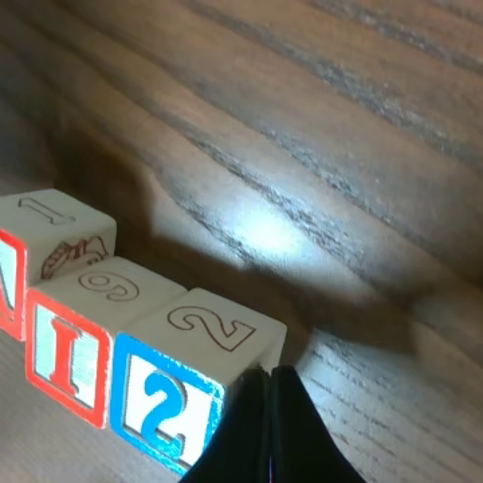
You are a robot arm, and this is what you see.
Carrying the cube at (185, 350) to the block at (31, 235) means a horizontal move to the left in the frame.
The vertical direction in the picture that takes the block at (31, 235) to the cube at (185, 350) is down.
